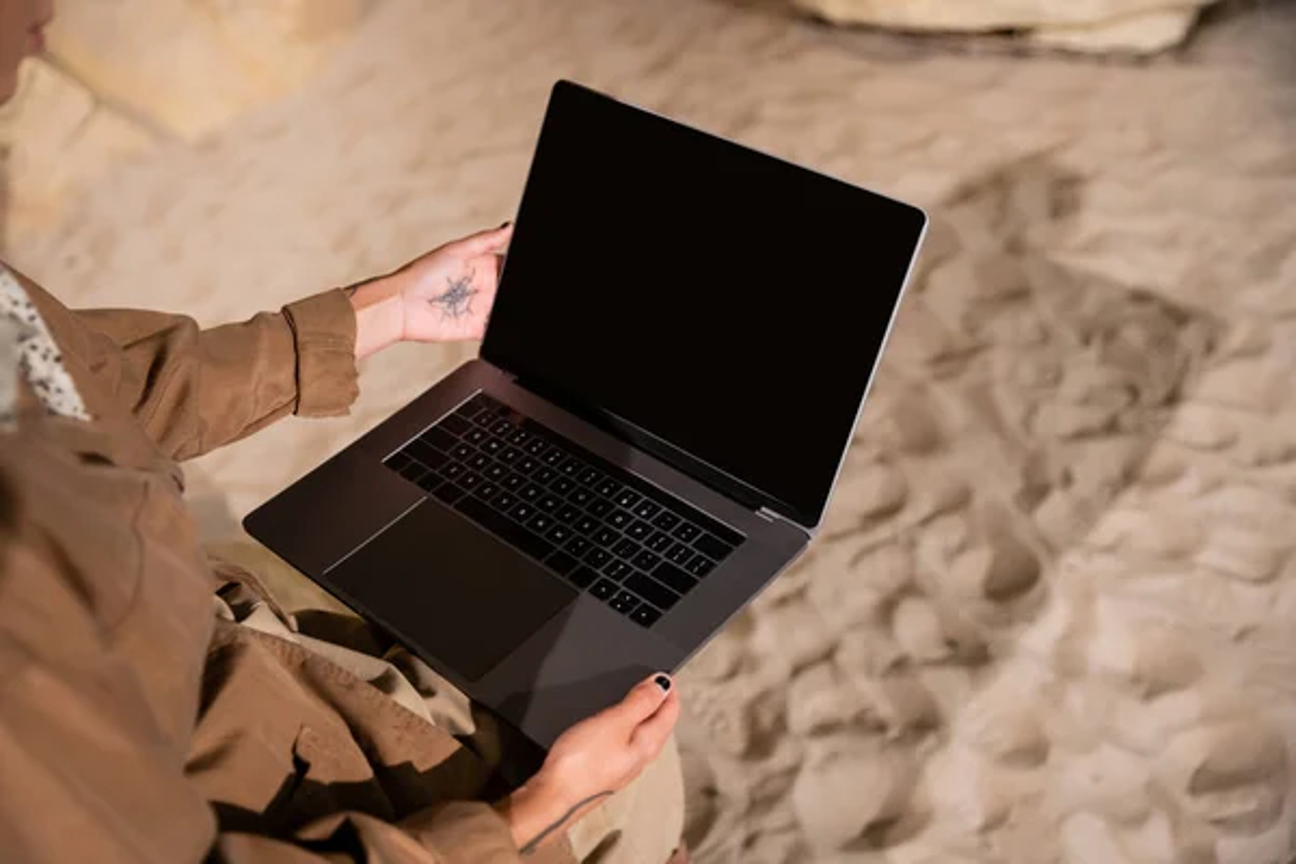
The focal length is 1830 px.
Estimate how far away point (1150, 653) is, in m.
1.856
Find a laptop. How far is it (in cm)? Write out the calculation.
Position in the image: (614, 420)
Opposite edges: (420, 653), (815, 173)
Size in the image = √((815 - 420)² + (653 - 173)²) = 622 px
Physical size ≈ 51.8 cm
Distance = focal length × physical size / size in the image = 1830 × 51.8 / 622 = 152.4 cm
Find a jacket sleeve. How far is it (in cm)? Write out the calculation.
Position in the image: (214, 368)
Opposite edges: (63, 351), (353, 372)
Size in the image = √((353 - 63)² + (372 - 351)²) = 291 px
Physical size ≈ 23.6 cm
Distance = focal length × physical size / size in the image = 1830 × 23.6 / 291 = 148.4 cm
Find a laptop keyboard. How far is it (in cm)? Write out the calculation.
Position in the image: (567, 506)
Opposite edges: (420, 437), (705, 575)
Size in the image = √((705 - 420)² + (575 - 437)²) = 317 px
Physical size ≈ 26.8 cm
Distance = focal length × physical size / size in the image = 1830 × 26.8 / 317 = 154.7 cm
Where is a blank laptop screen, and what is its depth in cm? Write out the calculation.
Position in the image: (703, 294)
Opposite edges: (530, 182), (862, 394)
Size in the image = √((862 - 530)² + (394 - 182)²) = 394 px
Physical size ≈ 33.0 cm
Distance = focal length × physical size / size in the image = 1830 × 33.0 / 394 = 153.3 cm
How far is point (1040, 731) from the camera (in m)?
1.809
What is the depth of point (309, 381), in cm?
154.1
